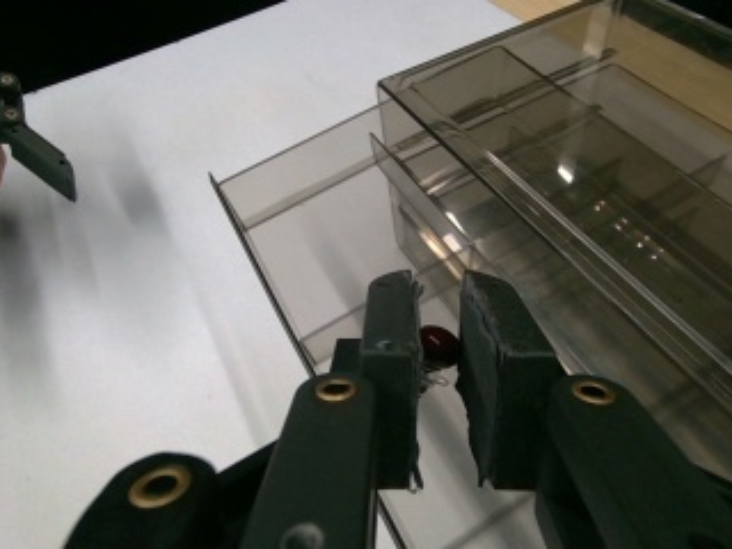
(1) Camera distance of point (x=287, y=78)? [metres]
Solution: 0.402m
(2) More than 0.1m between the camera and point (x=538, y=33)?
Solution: Yes
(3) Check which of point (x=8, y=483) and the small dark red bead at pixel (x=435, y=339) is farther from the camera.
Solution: Point (x=8, y=483)
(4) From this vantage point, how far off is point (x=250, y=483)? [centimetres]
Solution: 6.6cm
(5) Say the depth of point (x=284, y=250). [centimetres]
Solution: 29.6cm
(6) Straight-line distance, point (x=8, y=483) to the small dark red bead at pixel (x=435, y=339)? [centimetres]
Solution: 24.5cm
